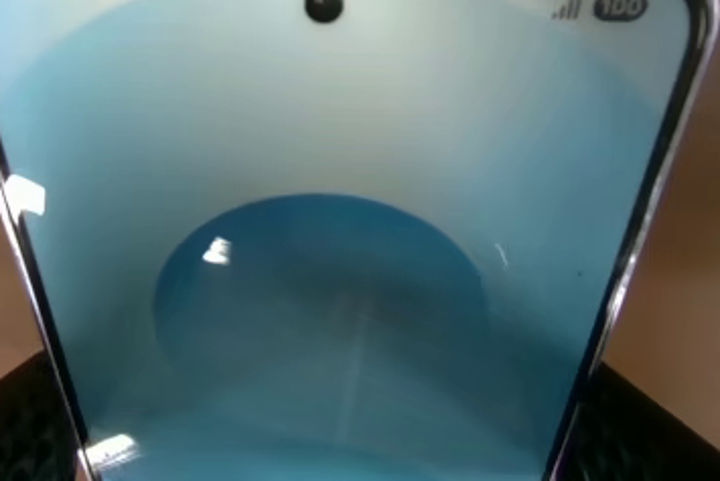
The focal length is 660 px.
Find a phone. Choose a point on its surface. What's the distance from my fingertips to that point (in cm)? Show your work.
Where the fingertips would meet: at (312, 389), depth ≈ 9.5 cm
Phone: at (329, 134), depth ≈ 6.8 cm
Ahead = object depth − fingertip depth = 6.8 − 9.5 = -2.7 cm
Right of the fingertips ≈ 0.2 cm
Down from the fingertips ≈ -3.6 cm
Distance = √(ahead² + right² + down²) = √((-2.7)² + 0.2² + (-3.6)²) = 4.5 cm
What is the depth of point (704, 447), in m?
0.067
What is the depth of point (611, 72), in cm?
6.4
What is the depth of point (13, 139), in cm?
6.9
